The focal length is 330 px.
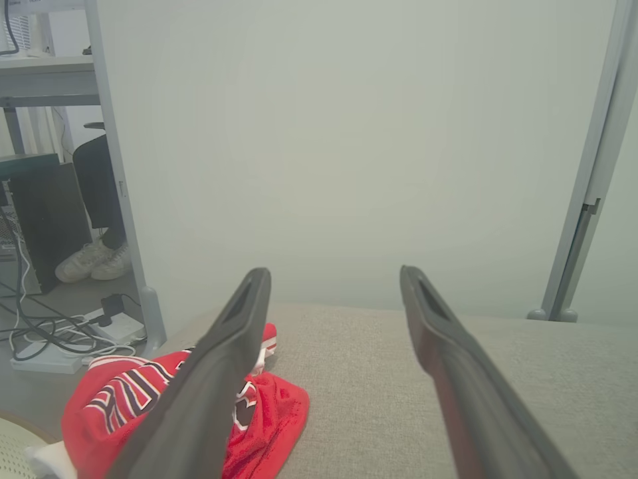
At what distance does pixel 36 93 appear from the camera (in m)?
0.766

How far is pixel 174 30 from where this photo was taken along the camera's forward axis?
0.647 meters

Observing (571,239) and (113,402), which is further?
(571,239)

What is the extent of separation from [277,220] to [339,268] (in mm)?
178

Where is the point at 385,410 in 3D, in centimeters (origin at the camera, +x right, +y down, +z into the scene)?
(6.2, 16.1, 29.6)

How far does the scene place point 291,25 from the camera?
0.618m

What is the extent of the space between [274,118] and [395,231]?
1.130ft

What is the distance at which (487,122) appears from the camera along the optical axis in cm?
62.0

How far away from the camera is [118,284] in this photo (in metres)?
1.429

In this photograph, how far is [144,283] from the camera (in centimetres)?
84.8

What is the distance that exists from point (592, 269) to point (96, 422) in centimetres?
89.7

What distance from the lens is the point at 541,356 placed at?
0.362 metres

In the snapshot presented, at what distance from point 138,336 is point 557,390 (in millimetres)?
1106

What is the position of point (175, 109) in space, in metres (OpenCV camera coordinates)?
(-0.294, -0.266, 0.696)

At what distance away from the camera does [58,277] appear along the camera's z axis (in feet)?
4.611

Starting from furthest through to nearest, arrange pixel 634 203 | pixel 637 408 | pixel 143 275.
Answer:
1. pixel 143 275
2. pixel 634 203
3. pixel 637 408

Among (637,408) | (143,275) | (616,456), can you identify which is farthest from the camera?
(143,275)

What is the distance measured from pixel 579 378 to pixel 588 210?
1.596 ft

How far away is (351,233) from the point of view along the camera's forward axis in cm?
72.8

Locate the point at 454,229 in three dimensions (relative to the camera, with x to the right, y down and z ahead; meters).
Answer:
(0.295, -0.021, 0.693)

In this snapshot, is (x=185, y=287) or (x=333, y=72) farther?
(x=185, y=287)

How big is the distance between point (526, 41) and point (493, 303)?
536 millimetres

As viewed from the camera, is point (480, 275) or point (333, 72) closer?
point (333, 72)
